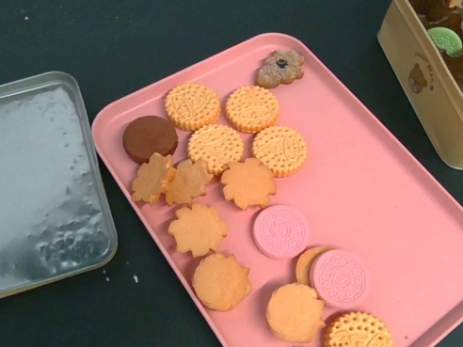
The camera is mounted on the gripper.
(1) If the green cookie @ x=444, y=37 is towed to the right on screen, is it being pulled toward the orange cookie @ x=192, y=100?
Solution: no
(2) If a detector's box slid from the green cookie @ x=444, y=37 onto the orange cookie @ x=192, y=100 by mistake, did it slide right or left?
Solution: left
